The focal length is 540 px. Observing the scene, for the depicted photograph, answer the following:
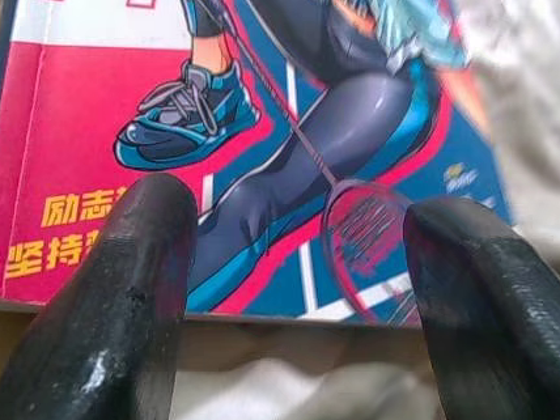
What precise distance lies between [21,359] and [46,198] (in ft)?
0.15

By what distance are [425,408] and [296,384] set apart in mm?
55

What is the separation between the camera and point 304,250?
5.20 inches

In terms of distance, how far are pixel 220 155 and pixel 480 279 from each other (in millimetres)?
72

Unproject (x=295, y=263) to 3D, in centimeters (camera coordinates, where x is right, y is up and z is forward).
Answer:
(0.4, -1.3, 13.0)

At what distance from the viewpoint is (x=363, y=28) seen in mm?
172

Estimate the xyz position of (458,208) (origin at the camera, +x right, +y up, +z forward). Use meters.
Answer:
(0.031, 0.000, 0.090)

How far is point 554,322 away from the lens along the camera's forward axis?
6.2 centimetres

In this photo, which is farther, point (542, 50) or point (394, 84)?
point (542, 50)

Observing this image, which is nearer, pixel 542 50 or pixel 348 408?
pixel 348 408

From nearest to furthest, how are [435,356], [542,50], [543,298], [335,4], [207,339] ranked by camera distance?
[543,298], [435,356], [207,339], [335,4], [542,50]

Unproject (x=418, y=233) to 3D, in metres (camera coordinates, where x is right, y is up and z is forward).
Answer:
(0.026, -0.004, 0.099)

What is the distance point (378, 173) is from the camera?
155 millimetres

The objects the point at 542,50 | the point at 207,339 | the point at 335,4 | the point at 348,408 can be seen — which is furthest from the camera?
the point at 542,50

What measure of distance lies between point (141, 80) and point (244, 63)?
31 mm

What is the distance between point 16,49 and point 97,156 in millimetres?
27

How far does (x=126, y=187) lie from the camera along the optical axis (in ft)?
0.36

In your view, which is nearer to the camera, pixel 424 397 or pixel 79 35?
pixel 79 35

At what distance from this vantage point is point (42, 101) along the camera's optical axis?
10.4 centimetres

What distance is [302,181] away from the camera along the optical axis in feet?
0.45

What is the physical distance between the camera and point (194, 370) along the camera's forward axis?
114 mm

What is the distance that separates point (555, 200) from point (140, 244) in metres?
0.20

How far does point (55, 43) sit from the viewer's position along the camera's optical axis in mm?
108
